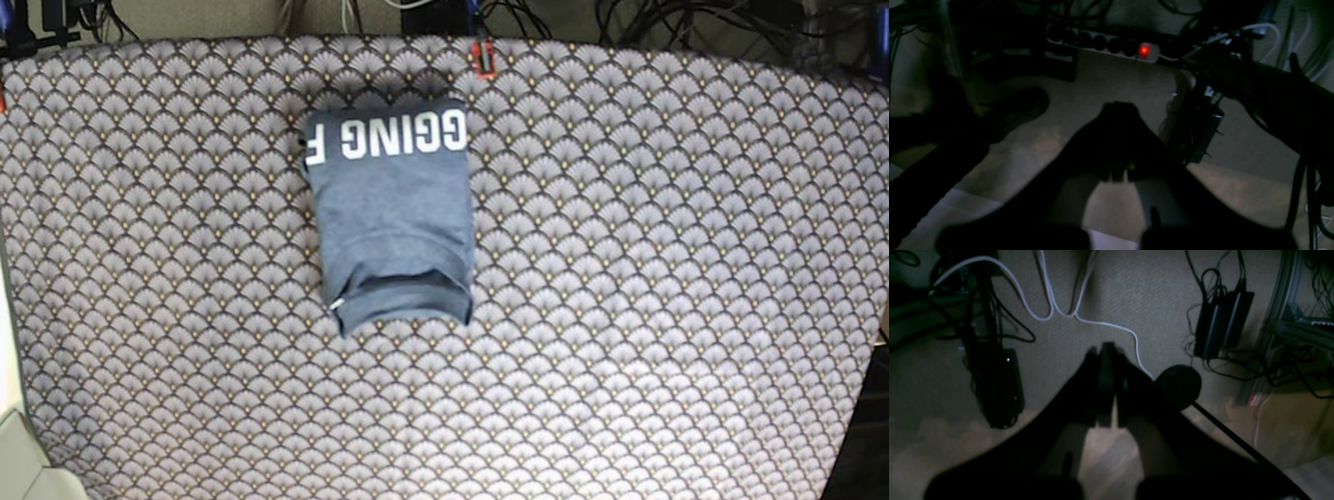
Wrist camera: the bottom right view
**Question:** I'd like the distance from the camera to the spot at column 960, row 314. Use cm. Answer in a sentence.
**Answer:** The spot at column 960, row 314 lies at roughly 44.4 centimetres from the camera.

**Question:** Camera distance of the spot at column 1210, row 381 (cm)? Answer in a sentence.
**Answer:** Measured from the camera, the spot at column 1210, row 381 is 73.4 centimetres away.

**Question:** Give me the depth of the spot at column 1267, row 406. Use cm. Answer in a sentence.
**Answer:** From the viewpoint of this photo, the spot at column 1267, row 406 is 88.9 centimetres away.

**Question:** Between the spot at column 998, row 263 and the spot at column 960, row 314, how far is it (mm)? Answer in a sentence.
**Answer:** The spot at column 998, row 263 lies at a distance from the spot at column 960, row 314 of about 152 millimetres.

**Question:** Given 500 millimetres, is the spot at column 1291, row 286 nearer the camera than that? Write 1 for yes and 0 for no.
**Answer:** 0

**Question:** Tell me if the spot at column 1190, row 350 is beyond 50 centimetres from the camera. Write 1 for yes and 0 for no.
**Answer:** 1

